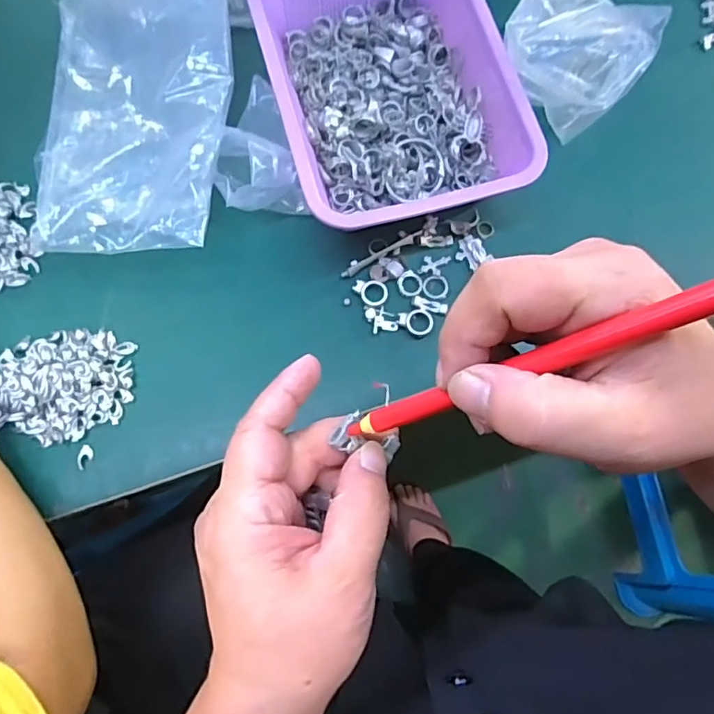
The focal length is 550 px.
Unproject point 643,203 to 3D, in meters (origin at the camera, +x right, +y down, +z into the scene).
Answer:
(0.302, -0.162, 0.574)

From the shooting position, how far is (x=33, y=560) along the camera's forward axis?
0.41 m

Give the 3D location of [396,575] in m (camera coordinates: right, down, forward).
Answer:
(0.079, 0.438, 1.124)

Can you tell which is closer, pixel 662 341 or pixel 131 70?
pixel 662 341

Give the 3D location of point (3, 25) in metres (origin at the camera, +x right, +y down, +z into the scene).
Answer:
(-0.395, -0.370, 0.588)

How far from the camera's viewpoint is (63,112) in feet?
1.73

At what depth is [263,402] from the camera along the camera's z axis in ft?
0.69

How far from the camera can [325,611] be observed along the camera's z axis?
190mm

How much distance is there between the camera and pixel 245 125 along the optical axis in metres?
0.53

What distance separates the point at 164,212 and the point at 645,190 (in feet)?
1.61

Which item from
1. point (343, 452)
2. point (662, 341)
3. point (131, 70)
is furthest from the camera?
point (131, 70)

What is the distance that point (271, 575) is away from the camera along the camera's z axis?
0.19 m

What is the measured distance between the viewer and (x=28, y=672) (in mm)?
370

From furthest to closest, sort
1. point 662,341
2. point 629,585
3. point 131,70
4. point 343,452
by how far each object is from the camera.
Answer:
1. point 629,585
2. point 131,70
3. point 343,452
4. point 662,341

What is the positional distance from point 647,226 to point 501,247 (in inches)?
6.24

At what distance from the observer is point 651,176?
0.58 metres

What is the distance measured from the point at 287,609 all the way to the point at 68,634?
0.32 m

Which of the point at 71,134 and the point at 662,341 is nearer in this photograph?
the point at 662,341

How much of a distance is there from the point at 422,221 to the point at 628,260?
0.41m

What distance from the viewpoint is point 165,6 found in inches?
21.80

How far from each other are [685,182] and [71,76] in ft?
2.11

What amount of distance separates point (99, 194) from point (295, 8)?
28.4 cm

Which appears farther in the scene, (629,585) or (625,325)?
(629,585)
